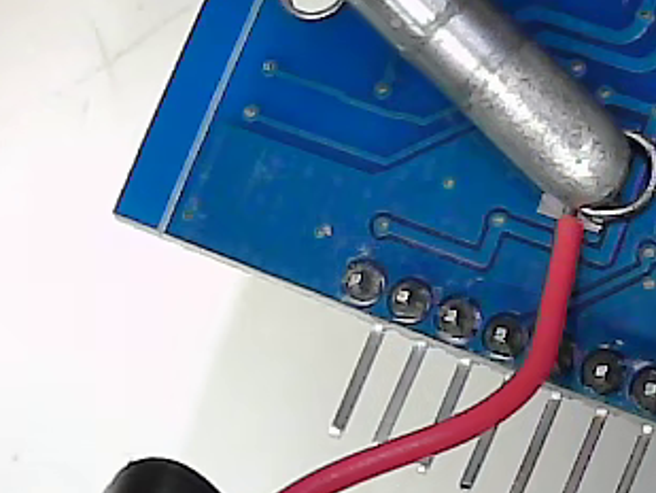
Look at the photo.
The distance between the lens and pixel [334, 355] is nine inches.
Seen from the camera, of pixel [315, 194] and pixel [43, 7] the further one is pixel [43, 7].
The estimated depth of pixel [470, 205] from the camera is six inches.
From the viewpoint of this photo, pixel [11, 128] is ten inches away.
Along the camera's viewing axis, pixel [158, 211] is six inches out.
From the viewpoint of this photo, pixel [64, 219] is ten inches away.
